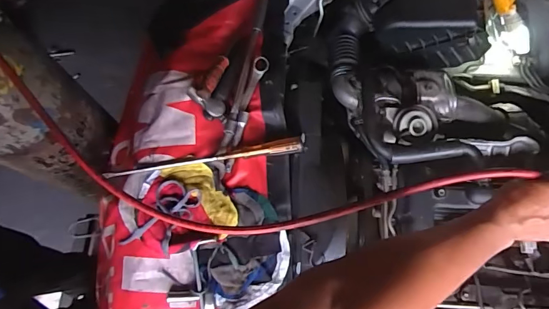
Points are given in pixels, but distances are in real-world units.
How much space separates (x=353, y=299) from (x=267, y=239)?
0.39m

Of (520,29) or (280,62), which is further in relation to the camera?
(520,29)

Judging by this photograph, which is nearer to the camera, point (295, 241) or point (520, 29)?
point (295, 241)

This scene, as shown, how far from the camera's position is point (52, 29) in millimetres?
1885

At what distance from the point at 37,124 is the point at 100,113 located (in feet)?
0.73

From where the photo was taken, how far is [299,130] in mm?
789

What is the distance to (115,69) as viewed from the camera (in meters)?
1.85

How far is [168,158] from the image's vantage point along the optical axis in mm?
804

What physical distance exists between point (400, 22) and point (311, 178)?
0.39m

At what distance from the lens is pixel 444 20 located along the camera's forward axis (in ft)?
2.84

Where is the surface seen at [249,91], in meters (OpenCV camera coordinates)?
(-0.050, -0.126, 0.827)

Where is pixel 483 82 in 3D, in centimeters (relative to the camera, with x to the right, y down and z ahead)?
(54.4, -18.8, 107.7)

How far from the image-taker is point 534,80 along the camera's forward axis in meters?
1.06

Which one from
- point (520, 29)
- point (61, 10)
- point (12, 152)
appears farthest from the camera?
point (61, 10)

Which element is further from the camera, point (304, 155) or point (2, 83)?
point (304, 155)

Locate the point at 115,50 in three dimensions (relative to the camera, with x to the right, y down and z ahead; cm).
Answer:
(-74.0, -48.3, 192.6)

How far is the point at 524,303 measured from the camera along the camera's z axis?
28.79 inches

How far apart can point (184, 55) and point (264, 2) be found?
20.7 cm

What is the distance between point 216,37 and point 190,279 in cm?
48.2

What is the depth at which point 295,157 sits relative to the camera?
0.80 m

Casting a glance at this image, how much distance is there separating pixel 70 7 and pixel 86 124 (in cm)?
137.6

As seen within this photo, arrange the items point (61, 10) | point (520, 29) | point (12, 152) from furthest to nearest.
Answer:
point (61, 10)
point (520, 29)
point (12, 152)

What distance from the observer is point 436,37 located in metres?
0.89
